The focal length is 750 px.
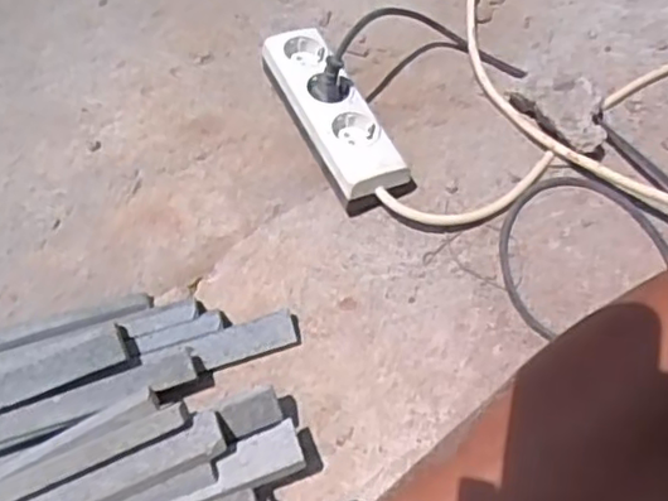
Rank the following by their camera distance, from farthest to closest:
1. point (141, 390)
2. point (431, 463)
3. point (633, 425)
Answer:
point (141, 390)
point (431, 463)
point (633, 425)

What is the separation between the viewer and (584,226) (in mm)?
622

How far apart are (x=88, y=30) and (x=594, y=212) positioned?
1.779 feet

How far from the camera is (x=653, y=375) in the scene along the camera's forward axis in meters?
0.254

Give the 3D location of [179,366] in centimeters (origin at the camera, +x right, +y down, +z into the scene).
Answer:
(-11.2, 8.4, 55.4)

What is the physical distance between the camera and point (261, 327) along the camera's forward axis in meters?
0.583

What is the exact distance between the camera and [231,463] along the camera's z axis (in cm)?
50.9

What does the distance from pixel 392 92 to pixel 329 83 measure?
8.9cm

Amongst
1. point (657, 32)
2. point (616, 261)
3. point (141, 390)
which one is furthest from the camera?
point (657, 32)

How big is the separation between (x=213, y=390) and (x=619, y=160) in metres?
0.393

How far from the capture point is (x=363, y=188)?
0.615 metres

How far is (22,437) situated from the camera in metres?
0.541

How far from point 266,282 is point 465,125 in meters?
0.236

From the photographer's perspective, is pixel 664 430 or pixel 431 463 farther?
pixel 431 463

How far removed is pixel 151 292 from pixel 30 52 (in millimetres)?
338

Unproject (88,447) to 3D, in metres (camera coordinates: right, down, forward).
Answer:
(-0.158, 0.127, 0.497)

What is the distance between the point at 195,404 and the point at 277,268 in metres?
0.127

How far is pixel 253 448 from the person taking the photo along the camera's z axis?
0.513 meters

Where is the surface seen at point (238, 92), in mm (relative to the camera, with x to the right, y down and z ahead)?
(-94, -155, 734)

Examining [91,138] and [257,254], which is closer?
[257,254]

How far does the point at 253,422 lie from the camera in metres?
0.523

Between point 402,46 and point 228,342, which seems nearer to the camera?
point 228,342

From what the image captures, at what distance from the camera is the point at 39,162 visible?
712 mm
